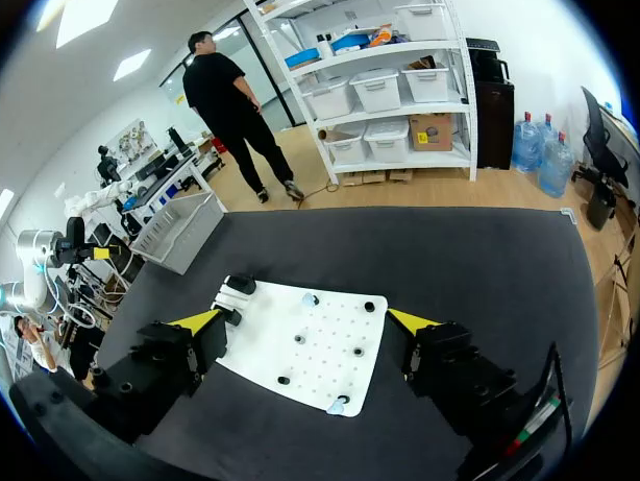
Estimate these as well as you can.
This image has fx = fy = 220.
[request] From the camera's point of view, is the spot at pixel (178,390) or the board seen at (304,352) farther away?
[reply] board seen at (304,352)
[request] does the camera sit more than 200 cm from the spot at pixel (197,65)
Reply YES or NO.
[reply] NO
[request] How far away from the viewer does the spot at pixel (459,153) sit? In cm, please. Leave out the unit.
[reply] 132.6
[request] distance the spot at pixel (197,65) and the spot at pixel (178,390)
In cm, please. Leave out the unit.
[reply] 173.6
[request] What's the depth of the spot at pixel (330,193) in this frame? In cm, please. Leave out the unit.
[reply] 179.2
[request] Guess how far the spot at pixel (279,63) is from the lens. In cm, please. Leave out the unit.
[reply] 110.8
